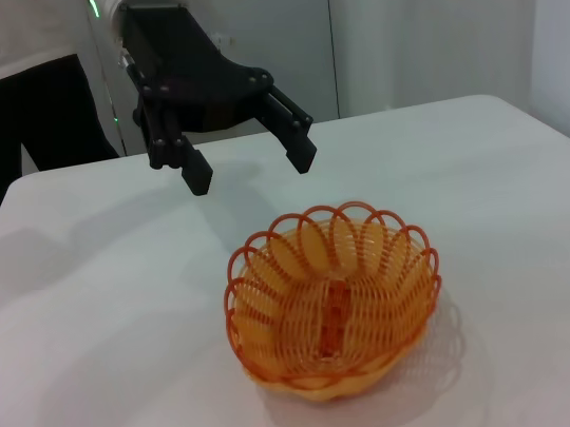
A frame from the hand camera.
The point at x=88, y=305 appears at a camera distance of 21 inches.
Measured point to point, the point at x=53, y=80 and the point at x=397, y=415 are 40 inches apart.
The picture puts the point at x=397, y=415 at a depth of 15 inches.
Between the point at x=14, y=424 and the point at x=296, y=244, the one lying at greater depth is the point at x=296, y=244.
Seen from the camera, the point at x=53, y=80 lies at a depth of 48 inches.
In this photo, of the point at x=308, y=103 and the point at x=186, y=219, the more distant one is the point at x=308, y=103.
